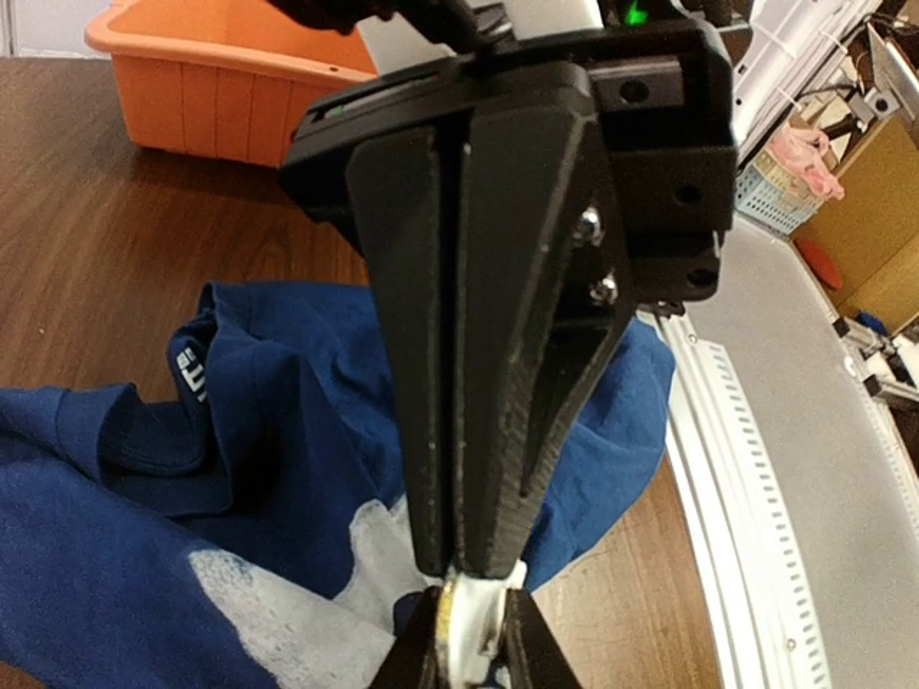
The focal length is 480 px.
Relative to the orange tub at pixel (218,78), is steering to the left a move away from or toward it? toward
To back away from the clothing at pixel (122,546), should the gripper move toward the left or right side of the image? right
